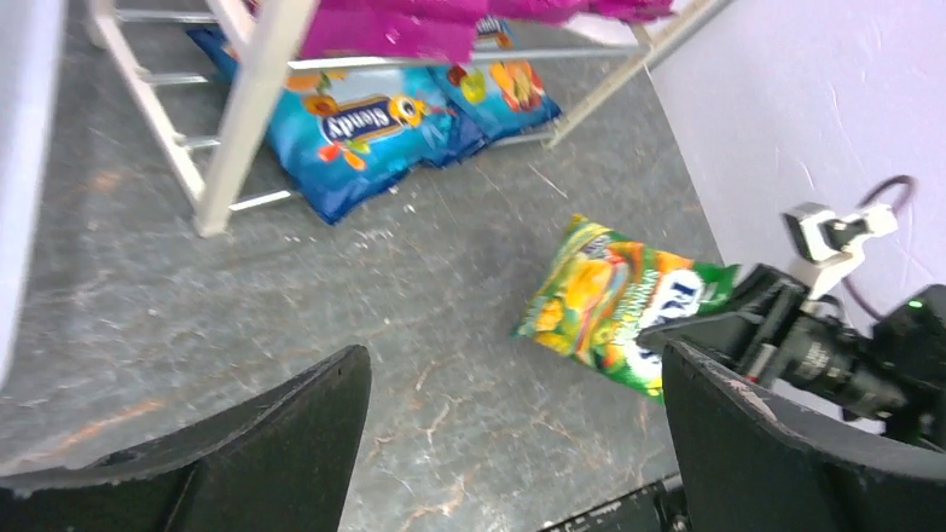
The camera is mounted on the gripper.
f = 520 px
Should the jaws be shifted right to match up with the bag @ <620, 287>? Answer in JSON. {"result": true}
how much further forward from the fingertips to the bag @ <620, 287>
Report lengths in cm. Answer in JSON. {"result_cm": 20.3}
